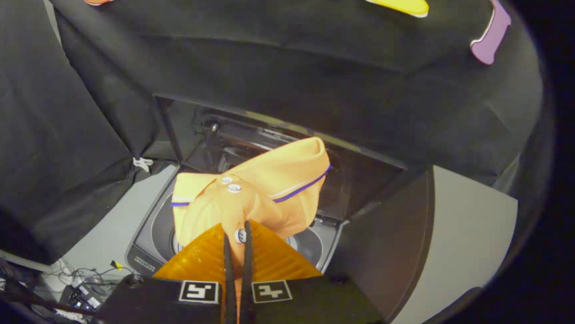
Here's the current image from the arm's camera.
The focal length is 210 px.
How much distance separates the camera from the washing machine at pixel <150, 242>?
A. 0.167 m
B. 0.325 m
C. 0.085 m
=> B. 0.325 m
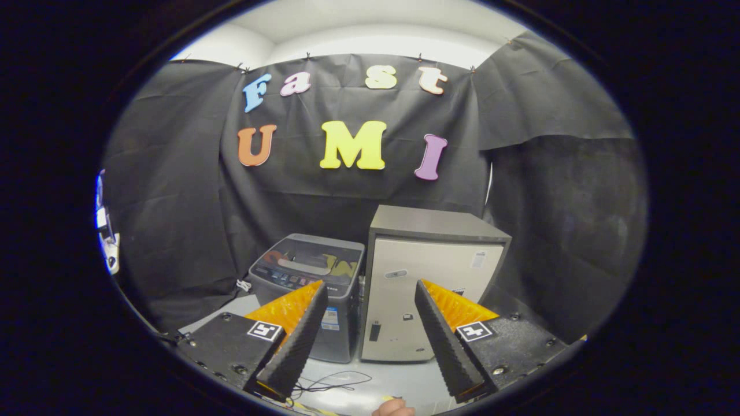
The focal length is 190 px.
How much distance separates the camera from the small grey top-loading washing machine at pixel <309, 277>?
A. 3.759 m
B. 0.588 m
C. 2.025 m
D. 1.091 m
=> B. 0.588 m
